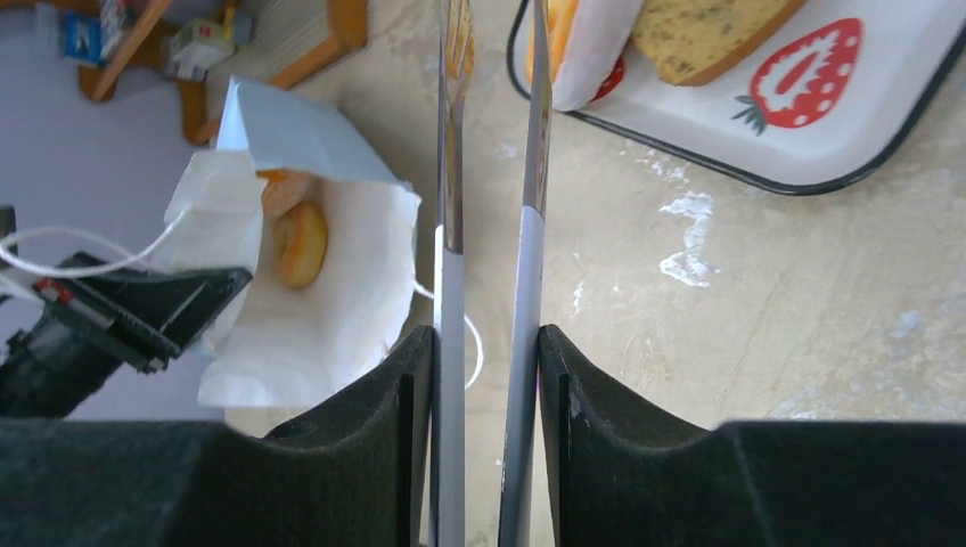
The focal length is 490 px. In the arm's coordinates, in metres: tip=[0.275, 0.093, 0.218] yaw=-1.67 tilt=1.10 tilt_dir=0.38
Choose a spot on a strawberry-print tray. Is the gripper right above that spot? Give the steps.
Strawberry-print tray: at (796, 124)
Where the gripper would land: (714, 310)
Offset right in the image: about 0.047 m
Offset up in the image: about 0.102 m
Image right, in the arm's axes = (cos(yaw), sin(yaw)) = (cos(-1.67), sin(-1.67)) = (-0.099, -0.995)
Image up, in the arm's axes = (-sin(yaw), cos(yaw)) = (0.995, -0.099)
Move = offset right * image right + offset up * image up = 0.047 * (-0.099, -0.995) + 0.102 * (0.995, -0.099) = (0.097, -0.057) m
New position = tip + move = (0.275, 0.093) + (0.097, -0.057) = (0.372, 0.036) m
Distance to move = sqrt(0.097^2 + (-0.057)^2) = 0.113 m
Lined up (within 0.02 m)? 0.113 >= 0.02, so no
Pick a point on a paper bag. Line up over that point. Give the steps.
Paper bag: at (303, 339)
Where the gripper would land: (714, 310)
Offset right in the image: about -0.361 m
Offset up in the image: about -0.035 m
Image right, in the arm's axes = (cos(yaw), sin(yaw)) = (cos(-1.67), sin(-1.67)) = (-0.099, -0.995)
Image up, in the arm's axes = (-sin(yaw), cos(yaw)) = (0.995, -0.099)
Move = offset right * image right + offset up * image up = -0.361 * (-0.099, -0.995) + (-0.035) * (0.995, -0.099) = (0.001, 0.363) m
New position = tip + move = (0.275, 0.093) + (0.001, 0.363) = (0.276, 0.456) m
Distance to move = sqrt(0.001^2 + 0.363^2) = 0.363 m
Lined up to begin with (within 0.02 m)? 0.363 >= 0.02, so no
